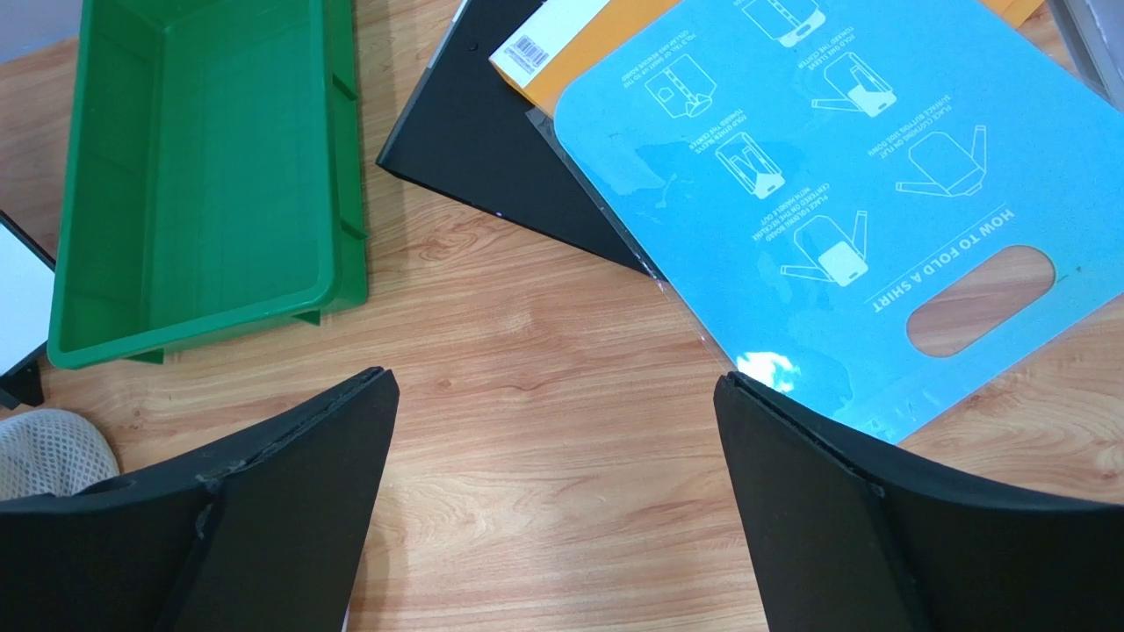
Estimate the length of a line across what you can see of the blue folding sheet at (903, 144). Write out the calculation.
True size ≈ 25.1 cm
Opposite edges: (692, 308), (1031, 45)
Size in the image = √((1031 - 692)² + (308 - 45)²) = 429 px
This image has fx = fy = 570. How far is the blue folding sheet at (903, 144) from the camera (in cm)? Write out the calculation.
Depth = focal length · true size / size in the image = 570 · 25.1 / 429 = 33.3 cm
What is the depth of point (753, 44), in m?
0.371
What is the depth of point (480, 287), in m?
0.398
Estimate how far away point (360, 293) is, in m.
0.412
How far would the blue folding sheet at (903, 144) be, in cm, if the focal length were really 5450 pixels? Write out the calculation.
Depth = focal length · true size / size in the image = 5450 · 25.1 / 429 = 318.9 cm
